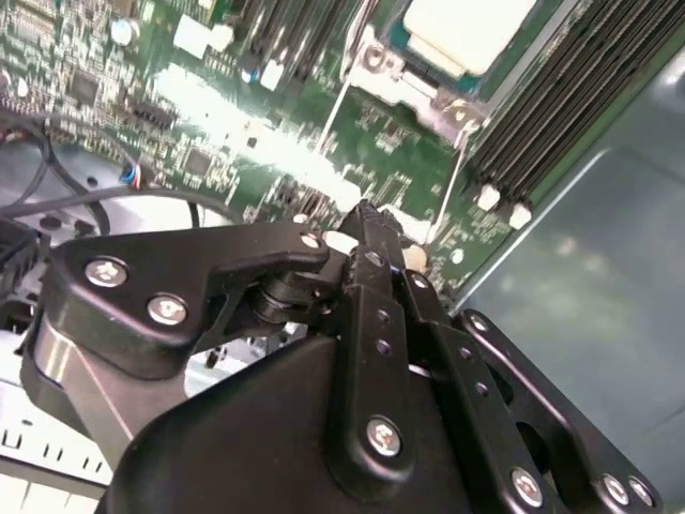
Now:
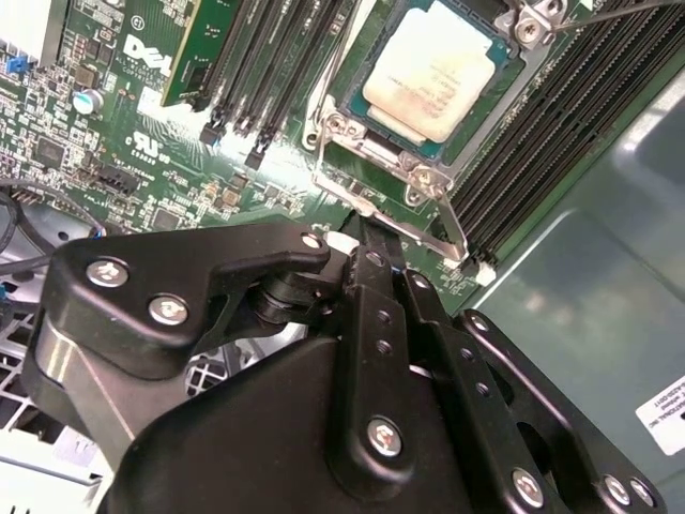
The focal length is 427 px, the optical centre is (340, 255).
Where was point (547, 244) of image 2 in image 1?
[583, 185]
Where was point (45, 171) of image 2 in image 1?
[78, 108]
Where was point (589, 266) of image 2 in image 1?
[630, 198]
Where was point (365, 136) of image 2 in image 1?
[403, 69]
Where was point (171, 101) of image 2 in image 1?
[214, 23]
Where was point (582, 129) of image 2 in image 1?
[623, 62]
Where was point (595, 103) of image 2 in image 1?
[638, 34]
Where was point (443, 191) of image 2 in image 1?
[479, 129]
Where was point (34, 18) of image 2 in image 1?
out of view
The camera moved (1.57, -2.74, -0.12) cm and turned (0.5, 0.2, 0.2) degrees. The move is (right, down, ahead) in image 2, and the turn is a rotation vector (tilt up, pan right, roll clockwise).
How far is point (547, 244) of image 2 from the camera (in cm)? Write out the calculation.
Match in image 1: (583, 185)
Lens distortion: small
With the camera's turn undone = (583, 185) rotated by (-0.5, -0.2, -0.2) degrees = (580, 188)
Parallax in y = 188 − 244 = -56 px
Pixels from centre = 188 − 255 = -67 px
Depth = (focal length × move down − pixels from centre × move ahead) ÷ parallax = (427 × (-2.74) − (-67) × (-0.12)) ÷ (-56) = (-1169.98 − 8.04) ÷ (-56) = -1178.02 ÷ (-56) = 21.0 cm
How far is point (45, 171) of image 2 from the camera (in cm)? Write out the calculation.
Match in image 1: (78, 108)
Lens distortion: small
With the camera's turn undone = (78, 108) rotated by (-0.5, -0.2, -0.2) degrees = (76, 113)
Parallax in y = 113 − 171 = -58 px
Pixels from centre = 113 − 255 = -142 px
Depth = (focal length × move down − pixels from centre × move ahead) ÷ parallax = (427 × (-2.74) − (-142) × (-0.12)) ÷ (-58) = (-1169.98 − 17.04) ÷ (-58) = -1187.02 ÷ (-58) = 20.5 cm
